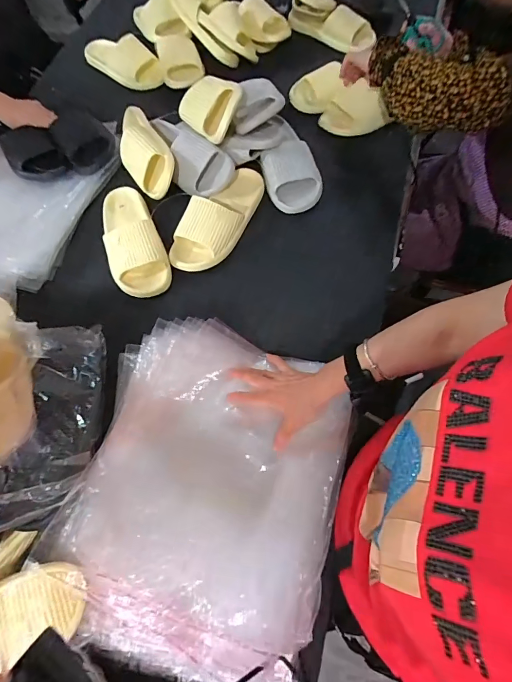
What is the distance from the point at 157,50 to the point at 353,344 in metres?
0.928

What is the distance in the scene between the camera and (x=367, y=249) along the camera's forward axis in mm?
791

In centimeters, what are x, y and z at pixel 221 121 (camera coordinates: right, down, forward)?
(-6.5, -40.9, 71.3)

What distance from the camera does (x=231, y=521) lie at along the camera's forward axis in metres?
0.511

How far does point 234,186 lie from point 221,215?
0.394 ft

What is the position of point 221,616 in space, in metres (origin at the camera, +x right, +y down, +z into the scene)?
(-0.041, 0.323, 0.449)

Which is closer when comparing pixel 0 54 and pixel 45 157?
pixel 45 157

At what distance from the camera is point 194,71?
968mm

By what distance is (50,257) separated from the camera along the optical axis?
73.1 centimetres

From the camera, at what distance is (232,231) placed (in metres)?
0.735

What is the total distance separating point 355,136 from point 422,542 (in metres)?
0.863

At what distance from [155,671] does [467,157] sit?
3.755ft

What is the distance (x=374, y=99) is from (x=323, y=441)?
2.501ft

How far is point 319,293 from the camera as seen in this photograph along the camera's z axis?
0.775 m

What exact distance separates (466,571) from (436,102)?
69.3 centimetres

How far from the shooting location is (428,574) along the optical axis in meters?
0.208

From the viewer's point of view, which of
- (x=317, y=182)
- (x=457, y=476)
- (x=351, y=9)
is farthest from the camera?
(x=351, y=9)

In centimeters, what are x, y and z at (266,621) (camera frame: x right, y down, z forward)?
(1.1, 30.8, 42.1)

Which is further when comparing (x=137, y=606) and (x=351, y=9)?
(x=351, y=9)

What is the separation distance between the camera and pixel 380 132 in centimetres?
85.0

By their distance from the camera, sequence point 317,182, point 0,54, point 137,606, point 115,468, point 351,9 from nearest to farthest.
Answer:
point 137,606
point 115,468
point 317,182
point 351,9
point 0,54

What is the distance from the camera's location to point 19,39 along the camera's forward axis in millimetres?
1226
